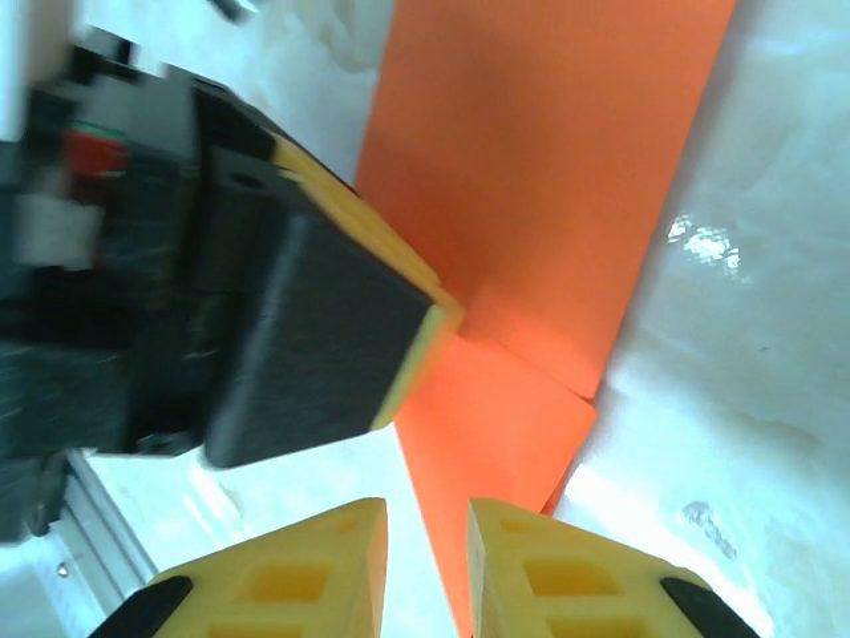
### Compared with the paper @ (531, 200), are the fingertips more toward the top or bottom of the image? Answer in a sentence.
The fingertips are closer to the bottom edge than the paper @ (531, 200).

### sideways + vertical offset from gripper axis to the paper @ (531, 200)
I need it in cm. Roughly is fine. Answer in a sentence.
The move is 3 centimeters to the right and 4 centimeters up.

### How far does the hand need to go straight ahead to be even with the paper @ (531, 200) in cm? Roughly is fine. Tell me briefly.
About 7 centimeters, forward only.

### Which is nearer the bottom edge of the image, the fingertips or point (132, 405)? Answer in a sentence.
The fingertips are closer to the bottom edge than point (132, 405).

